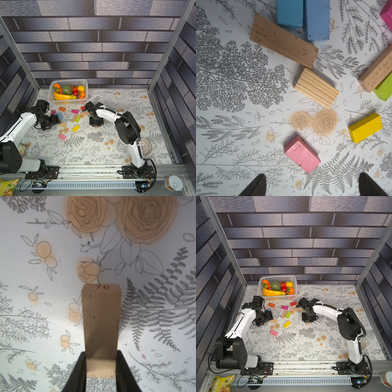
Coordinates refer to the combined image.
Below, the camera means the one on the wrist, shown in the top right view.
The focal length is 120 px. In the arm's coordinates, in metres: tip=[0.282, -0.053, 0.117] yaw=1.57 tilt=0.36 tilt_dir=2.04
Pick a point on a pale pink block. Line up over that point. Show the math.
Pale pink block: pixel (301, 154)
Spot straight below the gripper: (289, 123)
Gap right in the picture ≈ 0.013 m
Gap up in the picture ≈ -0.044 m
Picture right, in the arm's axes = (cos(yaw), sin(yaw)) = (cos(1.57), sin(1.57)) = (0.001, 1.000)
Picture up, in the arm's axes = (-sin(yaw), cos(yaw)) = (-1.000, 0.001)
Move = gap right × picture right + gap up × picture up = 0.013 × (0.001, 1.000) + (-0.044) × (-1.000, 0.001) = (0.044, 0.013) m
Target = tip + move = (0.282, -0.053) + (0.044, 0.013) = (0.326, -0.040) m
Distance to move = √(0.044² + 0.013²) = 0.046 m
Lined up before the move (within 0.02 m)? 0.046 ≥ 0.02, so no
